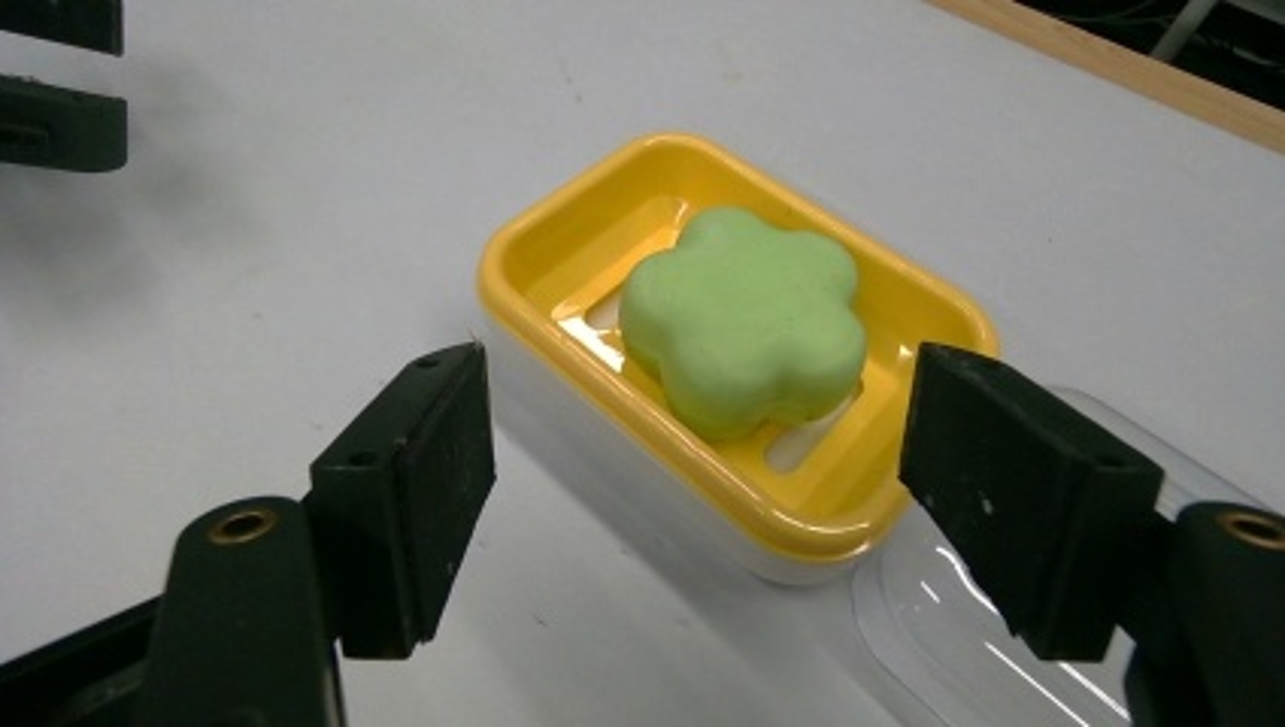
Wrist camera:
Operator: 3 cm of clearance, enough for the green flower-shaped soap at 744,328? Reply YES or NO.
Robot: NO
